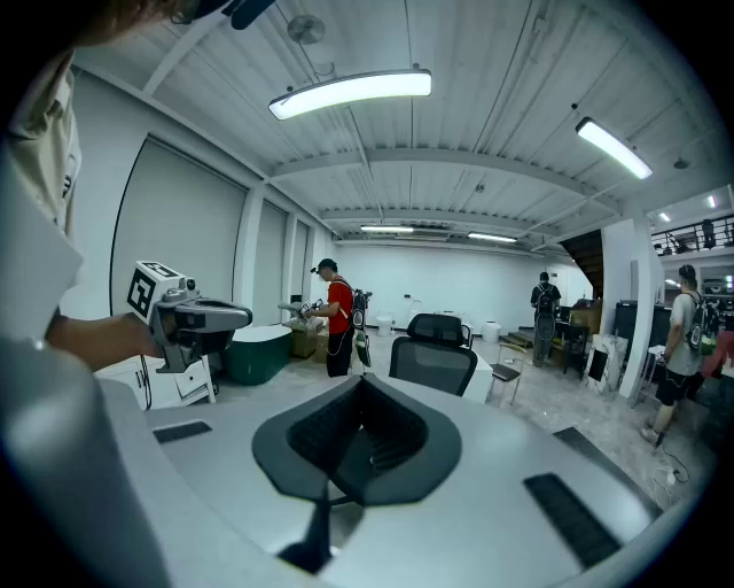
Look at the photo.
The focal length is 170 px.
Pixel 274,388 from pixel 489,211, distance? (Unit: cm) A rough figure will do. Say it as you would aloud.
Answer: four hundred seventy-one centimetres
Pixel 411,209 is how far from pixel 389,215? (Unit: cm) A rough figure will do. Say it as you would aloud.
Answer: forty-eight centimetres
Pick the farther one: pixel 489,211 or pixel 274,388.
Answer: pixel 489,211
